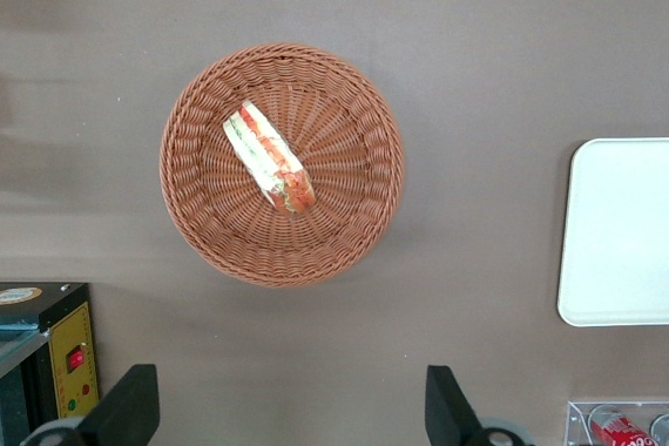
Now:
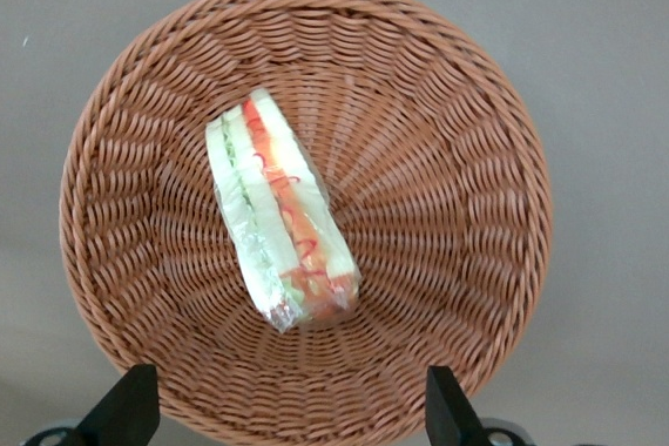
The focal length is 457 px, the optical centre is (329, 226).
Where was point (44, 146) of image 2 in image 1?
[136, 152]
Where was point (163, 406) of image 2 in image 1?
[227, 270]
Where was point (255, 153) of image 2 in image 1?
[250, 131]
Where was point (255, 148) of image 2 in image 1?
[250, 128]
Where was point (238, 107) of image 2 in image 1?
[237, 112]
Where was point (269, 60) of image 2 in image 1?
[248, 85]
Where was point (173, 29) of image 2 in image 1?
[201, 80]
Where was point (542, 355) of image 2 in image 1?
[425, 215]
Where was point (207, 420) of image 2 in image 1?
[251, 274]
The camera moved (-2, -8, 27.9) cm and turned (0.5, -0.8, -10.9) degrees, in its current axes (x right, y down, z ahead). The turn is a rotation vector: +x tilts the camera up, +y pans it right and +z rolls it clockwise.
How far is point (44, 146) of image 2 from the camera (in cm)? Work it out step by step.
In image 1: (136, 152)
Lens distortion: small
Without the rotation = (136, 152) rotated by (-0.5, 0.8, 10.9) degrees = (161, 122)
Disparity in x = 161 - 44 = 117 px
Pixels from centre = 161 - 329 = -168 px
Depth = (focal length * move right - pixels from centre * move ahead) / disparity = (457 * (-2) - (-168) * 27.9) / 117 = (-914 - (-4687.2)) / 117 = 3773.2 / 117 = 32.2 cm
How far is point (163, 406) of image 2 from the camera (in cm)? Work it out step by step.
In image 1: (227, 270)
Lens distortion: small
Without the rotation = (227, 270) rotated by (-0.5, 0.8, 10.9) degrees = (227, 254)
Disparity in y = 254 - 406 = -152 px
Pixels from centre = 254 - 226 = 28 px
Depth = (focal length * move down - pixels from centre * move ahead) / disparity = (457 * (-8) - 28 * 27.9) / (-152) = (-3656 - 781.2) / (-152) = -4437.2 / (-152) = 29.2 cm
